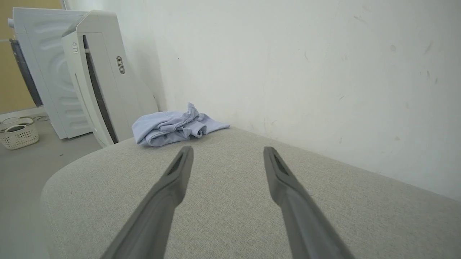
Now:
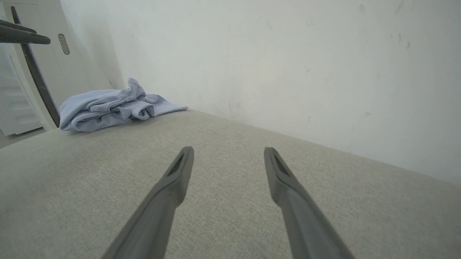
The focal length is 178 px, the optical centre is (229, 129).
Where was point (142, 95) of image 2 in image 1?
[197, 116]
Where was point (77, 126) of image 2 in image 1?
[151, 142]
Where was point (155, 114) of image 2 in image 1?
[206, 132]
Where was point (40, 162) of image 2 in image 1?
[128, 170]
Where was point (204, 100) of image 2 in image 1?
[240, 117]
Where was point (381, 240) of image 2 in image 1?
[405, 247]
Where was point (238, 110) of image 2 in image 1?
[272, 128]
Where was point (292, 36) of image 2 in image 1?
[328, 68]
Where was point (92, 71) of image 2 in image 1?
[140, 87]
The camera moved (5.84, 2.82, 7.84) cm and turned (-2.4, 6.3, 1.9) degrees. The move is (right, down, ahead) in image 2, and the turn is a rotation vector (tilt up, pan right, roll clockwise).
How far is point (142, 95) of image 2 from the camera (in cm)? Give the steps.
Match in image 1: (197, 116)
Lens distortion: small
Corrected for the turn = (197, 116) rotated by (2.4, -6.3, -1.9) degrees = (176, 109)
Disparity in x = 176 − 142 = 34 px
Pixels from centre = 176 − 229 = -53 px
Depth = (focal length × move right − pixels from centre × move ahead) / disparity = (178 × 5.84 − (-53) × 7.84) / 34 = (1039.52 − (-415.52)) / 34 = 1455.04 / 34 = 42.8 cm
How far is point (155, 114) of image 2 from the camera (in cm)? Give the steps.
Match in image 1: (206, 132)
Lens distortion: small
Corrected for the turn = (206, 132) rotated by (2.4, -6.3, -1.9) degrees = (186, 126)
Disparity in x = 186 − 155 = 31 px
Pixels from centre = 186 − 229 = -43 px
Depth = (focal length × move right − pixels from centre × move ahead) / disparity = (178 × 5.84 − (-43) × 7.84) / 31 = (1039.52 − (-337.12)) / 31 = 1376.64 / 31 = 44.4 cm
